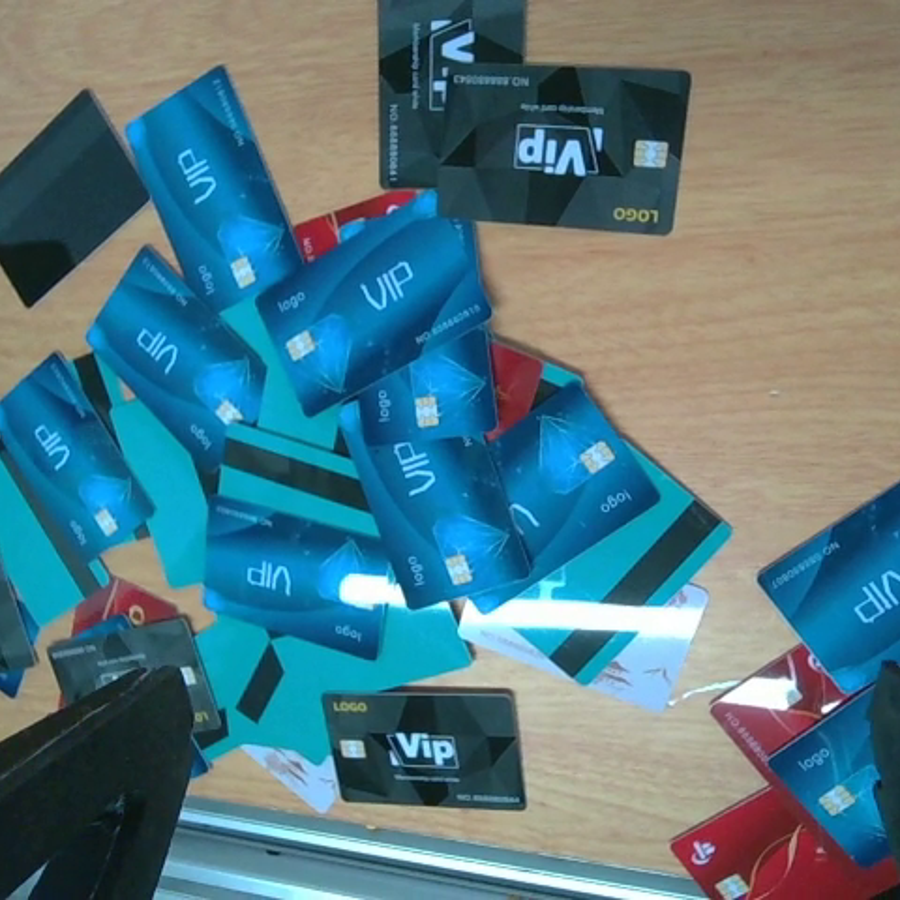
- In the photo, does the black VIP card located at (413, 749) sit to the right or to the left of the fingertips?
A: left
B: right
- A: left
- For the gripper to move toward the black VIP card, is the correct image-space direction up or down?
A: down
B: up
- A: down
